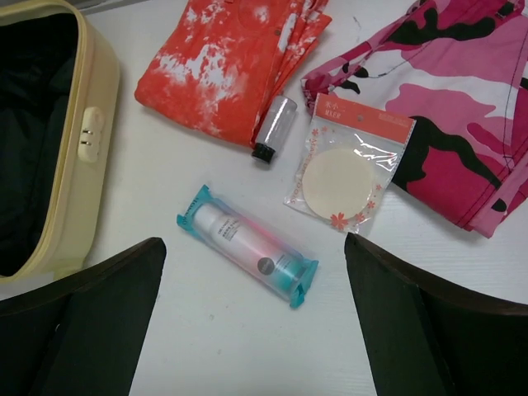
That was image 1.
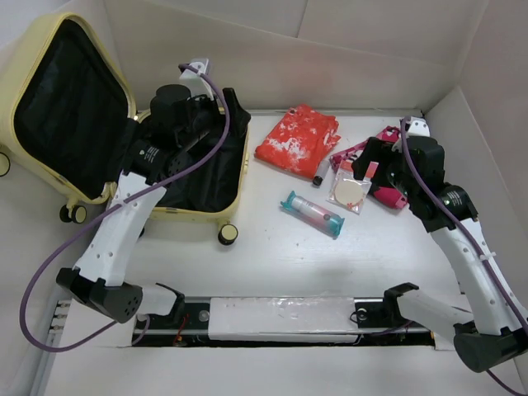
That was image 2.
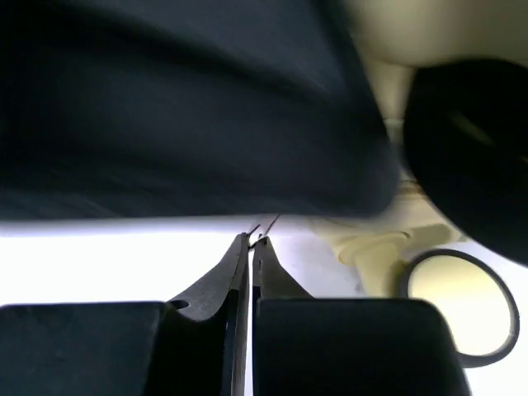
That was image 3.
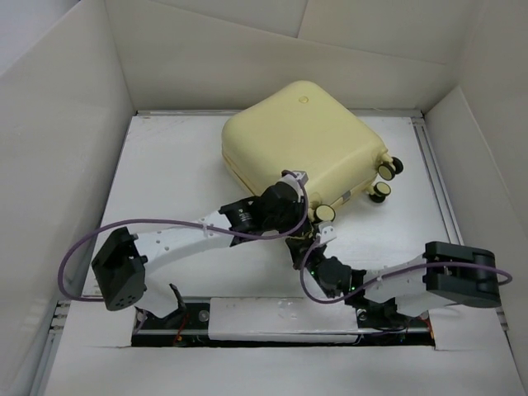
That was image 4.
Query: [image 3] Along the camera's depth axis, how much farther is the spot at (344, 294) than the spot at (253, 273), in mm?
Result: 111
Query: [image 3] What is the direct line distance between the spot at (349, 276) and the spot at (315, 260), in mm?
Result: 26
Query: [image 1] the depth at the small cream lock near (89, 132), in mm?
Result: 452
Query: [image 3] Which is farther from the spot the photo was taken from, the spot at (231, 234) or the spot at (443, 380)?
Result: spot at (231, 234)
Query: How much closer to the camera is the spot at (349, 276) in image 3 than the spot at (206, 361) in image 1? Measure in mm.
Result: 223
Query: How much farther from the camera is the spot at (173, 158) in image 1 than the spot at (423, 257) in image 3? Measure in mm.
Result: 327
